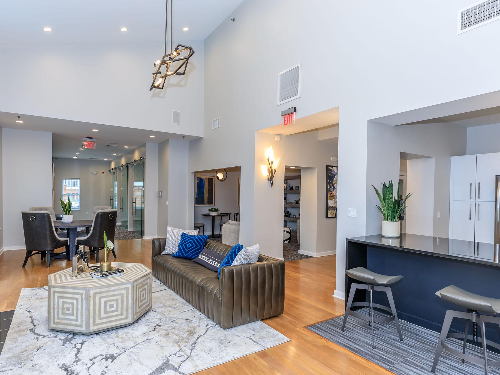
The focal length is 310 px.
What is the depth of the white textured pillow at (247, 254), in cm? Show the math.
Edges: (231, 265), (259, 245)
Physical size ≈ 37.9 cm
Apparent size = sqrt((259 - 231)^2 + (265 - 245)^2) = 34 px
Distance = focal length * physical size / apparent size = 310 * 37.9 / 34 = 345.6 cm
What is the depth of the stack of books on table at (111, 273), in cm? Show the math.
Edges: (89, 273), (124, 270)
Physical size ≈ 37.6 cm
Apparent size = sqrt((124 - 89)^2 + (273 - 270)^2) = 35 px
Distance = focal length * physical size / apparent size = 310 * 37.6 / 35 = 333.0 cm
